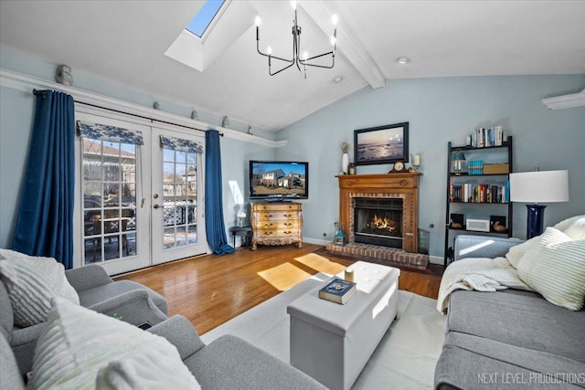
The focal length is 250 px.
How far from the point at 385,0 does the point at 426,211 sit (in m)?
2.91

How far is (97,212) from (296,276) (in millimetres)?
2590

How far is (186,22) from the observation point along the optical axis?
249 centimetres

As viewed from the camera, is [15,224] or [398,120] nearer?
[15,224]

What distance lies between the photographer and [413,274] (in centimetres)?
326

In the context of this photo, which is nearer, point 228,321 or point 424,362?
point 424,362

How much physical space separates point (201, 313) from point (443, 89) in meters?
4.38

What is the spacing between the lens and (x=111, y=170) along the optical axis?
311 centimetres

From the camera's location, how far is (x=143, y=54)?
2.76 m

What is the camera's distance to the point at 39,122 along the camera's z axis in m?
2.50

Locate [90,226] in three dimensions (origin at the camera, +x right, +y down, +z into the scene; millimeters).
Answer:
(-2434, 375, 2959)

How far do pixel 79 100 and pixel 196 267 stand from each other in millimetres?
2454

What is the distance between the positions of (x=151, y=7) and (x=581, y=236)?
12.7ft

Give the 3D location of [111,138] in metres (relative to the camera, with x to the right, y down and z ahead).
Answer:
(-2.24, -0.70, 3.04)

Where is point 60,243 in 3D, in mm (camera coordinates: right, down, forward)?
(-2401, 502, 2539)

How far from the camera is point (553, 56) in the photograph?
8.66ft

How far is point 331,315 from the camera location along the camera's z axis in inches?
53.3

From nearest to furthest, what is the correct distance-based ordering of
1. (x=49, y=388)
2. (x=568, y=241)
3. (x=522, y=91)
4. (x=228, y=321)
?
(x=49, y=388), (x=568, y=241), (x=228, y=321), (x=522, y=91)

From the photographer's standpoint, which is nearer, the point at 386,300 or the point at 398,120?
the point at 386,300

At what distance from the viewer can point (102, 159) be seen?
3037 mm

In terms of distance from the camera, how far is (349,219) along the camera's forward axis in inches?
177

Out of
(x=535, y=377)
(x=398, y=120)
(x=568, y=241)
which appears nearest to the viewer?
(x=535, y=377)

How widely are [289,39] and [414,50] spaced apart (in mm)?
1556
